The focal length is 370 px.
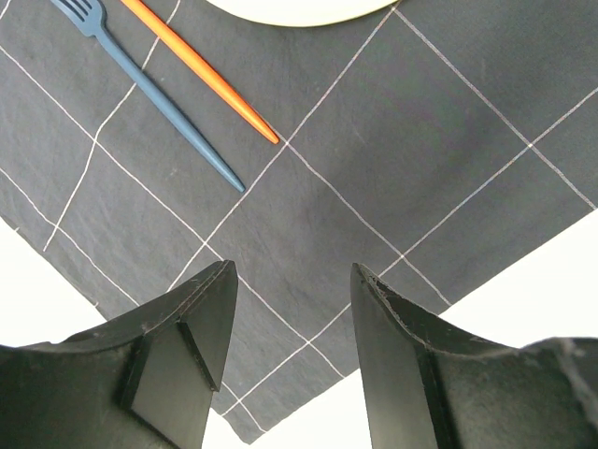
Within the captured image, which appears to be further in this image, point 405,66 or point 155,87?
point 155,87

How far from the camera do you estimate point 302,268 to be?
0.765 ft

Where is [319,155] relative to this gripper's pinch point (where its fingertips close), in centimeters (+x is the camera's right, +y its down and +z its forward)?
(1.4, -5.8, 6.0)

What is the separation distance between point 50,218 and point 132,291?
85 mm

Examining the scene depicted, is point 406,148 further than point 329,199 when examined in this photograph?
No

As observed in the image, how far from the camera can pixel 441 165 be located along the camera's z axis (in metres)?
0.193

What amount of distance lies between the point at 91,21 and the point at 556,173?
277mm

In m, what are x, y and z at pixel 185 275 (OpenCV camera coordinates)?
(-0.083, 0.033, 0.258)

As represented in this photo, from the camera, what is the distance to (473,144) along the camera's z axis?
0.186 m

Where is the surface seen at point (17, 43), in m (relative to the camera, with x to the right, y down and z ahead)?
(-0.188, -0.121, 0.239)

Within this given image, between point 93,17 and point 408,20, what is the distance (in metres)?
0.186

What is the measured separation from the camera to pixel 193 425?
95mm

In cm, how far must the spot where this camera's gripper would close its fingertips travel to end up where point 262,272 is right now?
9.5

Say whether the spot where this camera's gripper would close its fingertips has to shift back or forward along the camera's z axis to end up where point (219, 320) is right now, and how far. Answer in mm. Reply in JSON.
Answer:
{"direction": "back", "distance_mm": 31}

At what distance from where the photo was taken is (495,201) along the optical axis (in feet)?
0.628

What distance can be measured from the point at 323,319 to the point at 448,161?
12.4cm

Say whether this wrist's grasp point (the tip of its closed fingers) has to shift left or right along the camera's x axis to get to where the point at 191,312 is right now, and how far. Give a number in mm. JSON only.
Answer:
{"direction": "left", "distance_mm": 23}

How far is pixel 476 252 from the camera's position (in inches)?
7.96

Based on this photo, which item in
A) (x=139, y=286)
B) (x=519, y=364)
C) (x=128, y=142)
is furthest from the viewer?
(x=139, y=286)

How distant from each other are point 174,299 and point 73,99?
211 mm

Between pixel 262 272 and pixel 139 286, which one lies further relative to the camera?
pixel 139 286

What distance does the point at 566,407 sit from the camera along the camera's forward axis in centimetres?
3.0

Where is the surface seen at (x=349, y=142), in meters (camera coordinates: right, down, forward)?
(0.026, -0.047, 0.203)

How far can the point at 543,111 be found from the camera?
0.173 m

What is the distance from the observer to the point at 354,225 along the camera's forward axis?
0.709ft

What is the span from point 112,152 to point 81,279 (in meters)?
0.115

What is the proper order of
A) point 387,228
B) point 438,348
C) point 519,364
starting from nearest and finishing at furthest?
point 519,364 < point 438,348 < point 387,228
